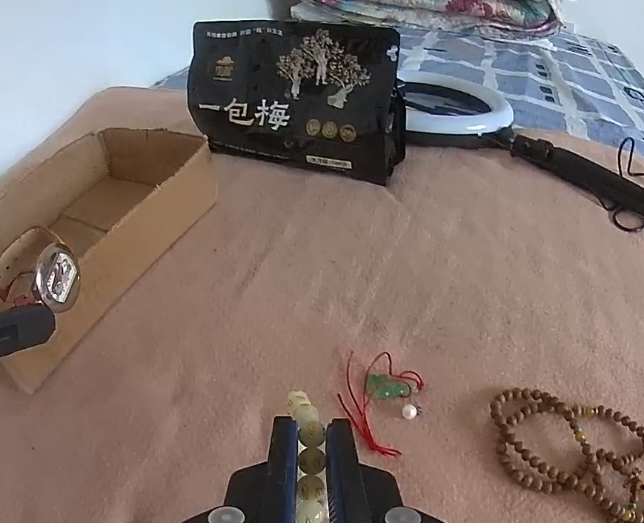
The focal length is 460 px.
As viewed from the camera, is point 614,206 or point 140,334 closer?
point 140,334

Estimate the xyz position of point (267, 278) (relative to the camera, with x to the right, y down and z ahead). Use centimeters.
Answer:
(-4.1, 1.2, 34.4)

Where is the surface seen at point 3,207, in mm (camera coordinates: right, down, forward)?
(-305, -61, 361)

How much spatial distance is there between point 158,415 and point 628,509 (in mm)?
289

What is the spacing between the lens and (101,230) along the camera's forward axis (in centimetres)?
39.7

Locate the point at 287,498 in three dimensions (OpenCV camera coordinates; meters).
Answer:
(-0.006, 0.045, 0.078)

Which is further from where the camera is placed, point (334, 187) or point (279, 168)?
point (279, 168)

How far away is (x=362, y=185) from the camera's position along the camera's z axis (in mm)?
439

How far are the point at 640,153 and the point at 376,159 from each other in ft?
1.449

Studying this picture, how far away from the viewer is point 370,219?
397 millimetres

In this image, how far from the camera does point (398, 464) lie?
0.228m

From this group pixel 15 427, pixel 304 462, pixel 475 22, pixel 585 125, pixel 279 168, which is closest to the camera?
pixel 304 462

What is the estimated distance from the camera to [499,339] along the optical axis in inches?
11.43

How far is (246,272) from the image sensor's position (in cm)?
35.0

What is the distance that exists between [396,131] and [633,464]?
35.0cm

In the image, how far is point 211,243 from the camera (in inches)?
14.92

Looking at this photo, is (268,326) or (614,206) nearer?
(268,326)

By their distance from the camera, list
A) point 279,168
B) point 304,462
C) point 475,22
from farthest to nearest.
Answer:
point 475,22
point 279,168
point 304,462

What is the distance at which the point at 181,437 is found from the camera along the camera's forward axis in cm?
24.4

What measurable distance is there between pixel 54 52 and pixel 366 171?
531mm

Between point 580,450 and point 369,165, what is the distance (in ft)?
1.011

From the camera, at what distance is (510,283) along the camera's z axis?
1.086 feet

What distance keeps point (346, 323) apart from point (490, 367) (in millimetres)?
101
